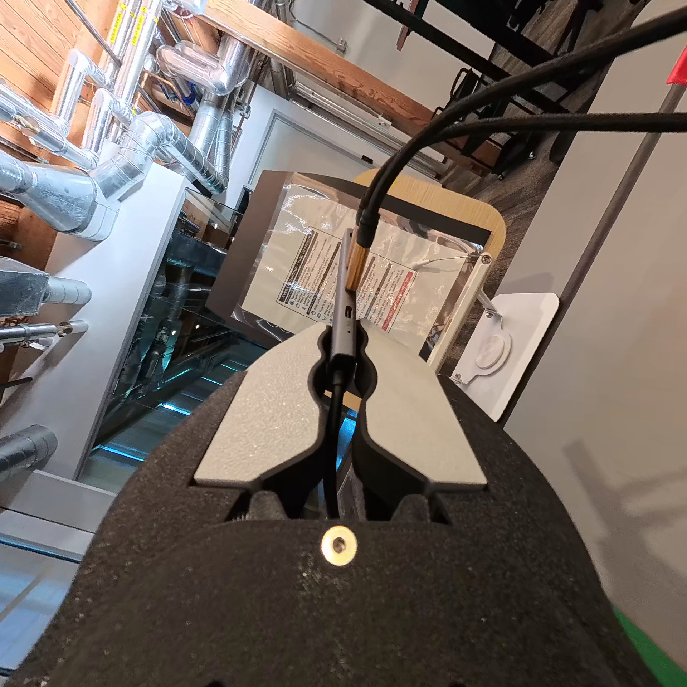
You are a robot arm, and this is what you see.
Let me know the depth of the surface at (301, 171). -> The picture puts the surface at (301, 171) at a depth of 3.77 metres.
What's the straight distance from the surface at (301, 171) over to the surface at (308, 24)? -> The 3D distance between the surface at (301, 171) and the surface at (308, 24) comes to 2.18 metres.
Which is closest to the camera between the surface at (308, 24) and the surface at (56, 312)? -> Between the surface at (308, 24) and the surface at (56, 312), the one that comes first in depth is the surface at (56, 312).
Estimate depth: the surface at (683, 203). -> From the viewpoint of this photo, the surface at (683, 203) is 0.31 metres away.
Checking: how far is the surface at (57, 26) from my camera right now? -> The depth of the surface at (57, 26) is 2.05 metres.
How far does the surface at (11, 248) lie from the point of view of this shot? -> The distance between the lens and the surface at (11, 248) is 2.35 metres.
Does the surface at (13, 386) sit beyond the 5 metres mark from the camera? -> no
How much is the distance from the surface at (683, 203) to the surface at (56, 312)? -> The real-world distance between the surface at (683, 203) and the surface at (56, 312) is approximately 3.54 metres.
